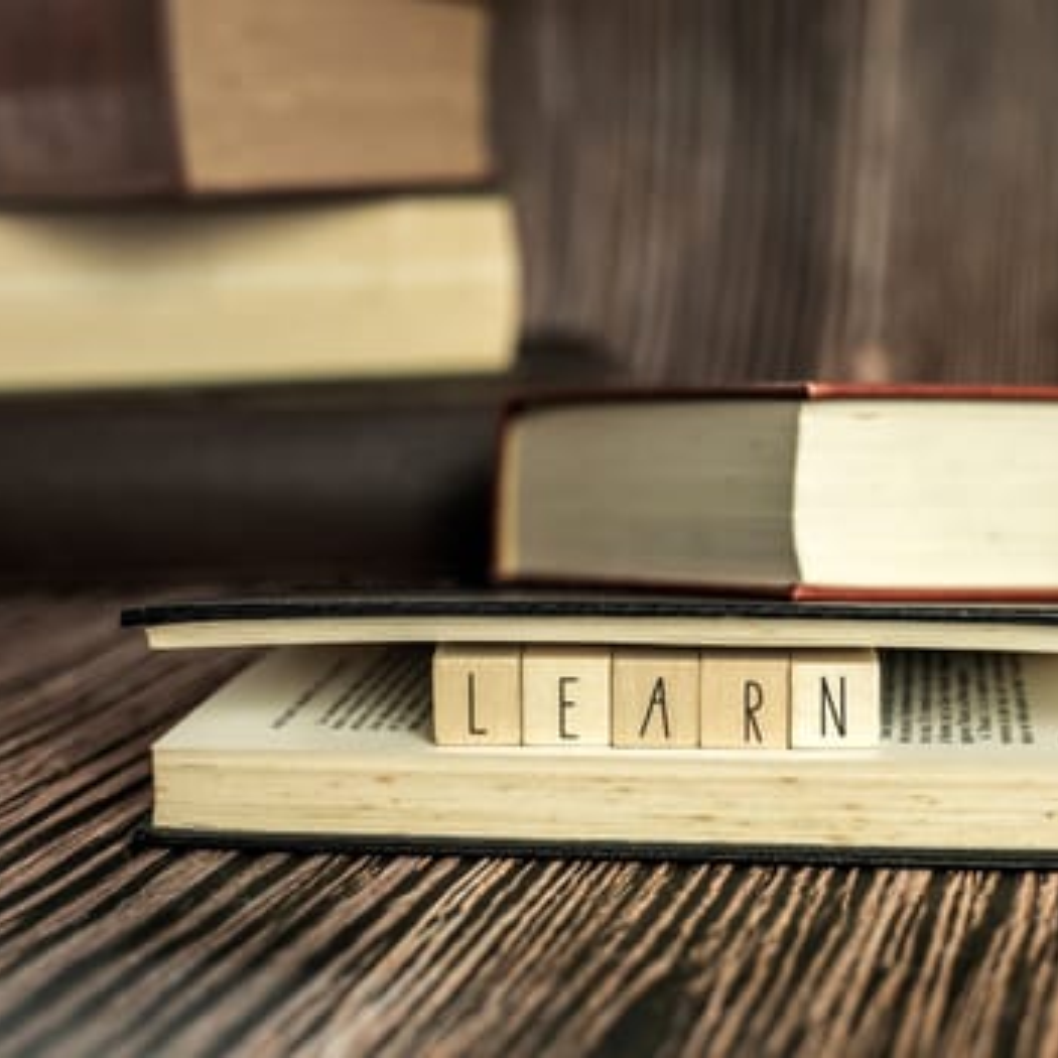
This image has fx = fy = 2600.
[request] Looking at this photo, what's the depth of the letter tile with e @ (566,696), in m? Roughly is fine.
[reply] About 0.35m from the camera.
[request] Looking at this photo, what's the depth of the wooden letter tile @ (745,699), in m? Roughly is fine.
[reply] About 0.35m from the camera.
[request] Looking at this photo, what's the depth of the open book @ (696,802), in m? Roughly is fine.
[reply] About 0.34m from the camera.
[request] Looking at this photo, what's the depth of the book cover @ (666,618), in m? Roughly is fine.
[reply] About 0.35m from the camera.
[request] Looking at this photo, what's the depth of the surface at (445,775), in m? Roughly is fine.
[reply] About 0.35m from the camera.
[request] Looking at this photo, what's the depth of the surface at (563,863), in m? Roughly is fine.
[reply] About 0.35m from the camera.
